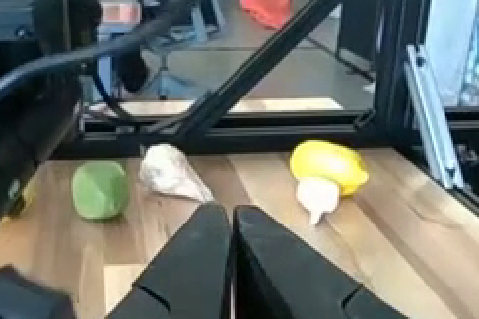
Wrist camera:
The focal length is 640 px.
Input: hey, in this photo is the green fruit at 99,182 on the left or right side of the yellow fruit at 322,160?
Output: Left.
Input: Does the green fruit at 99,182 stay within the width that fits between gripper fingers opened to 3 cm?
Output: No.
